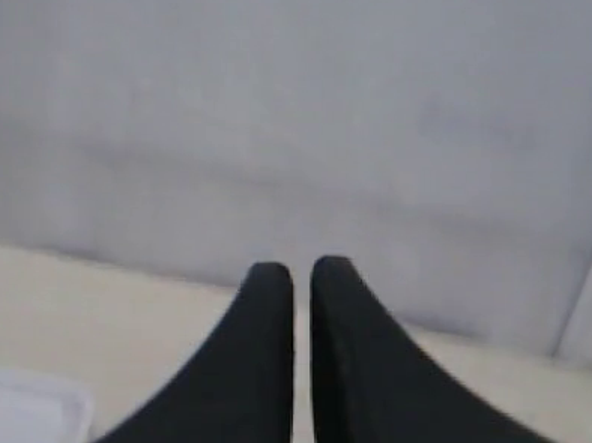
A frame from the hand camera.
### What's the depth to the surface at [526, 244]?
68.8 cm

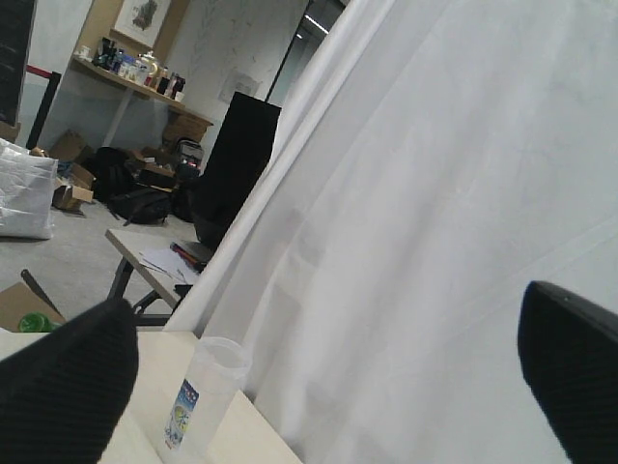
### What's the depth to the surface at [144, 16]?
476.2 cm

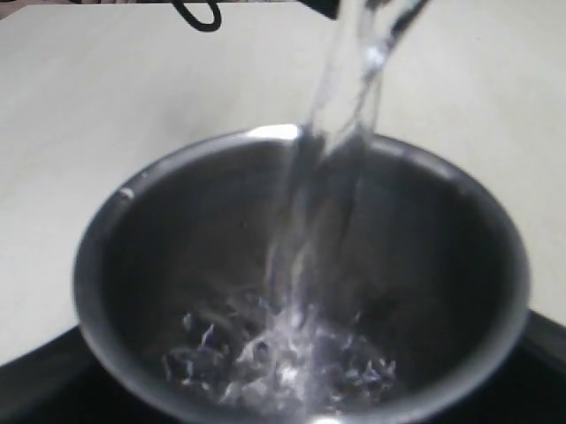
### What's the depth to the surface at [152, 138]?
26.4 cm

